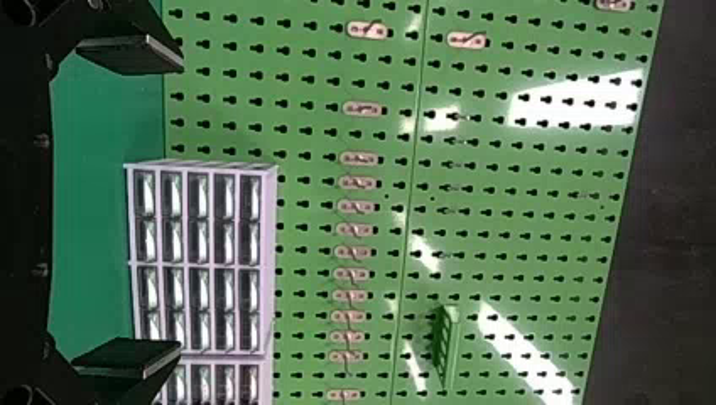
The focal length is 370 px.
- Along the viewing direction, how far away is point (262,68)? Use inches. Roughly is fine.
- That's 28 inches.
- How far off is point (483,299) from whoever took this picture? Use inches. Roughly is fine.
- Maybe 33 inches.
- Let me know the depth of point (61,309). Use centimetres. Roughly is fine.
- 47 centimetres.
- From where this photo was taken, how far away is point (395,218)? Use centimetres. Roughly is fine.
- 78 centimetres.
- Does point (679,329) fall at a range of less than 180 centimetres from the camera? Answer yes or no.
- yes
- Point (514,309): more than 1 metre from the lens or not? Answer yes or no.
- no
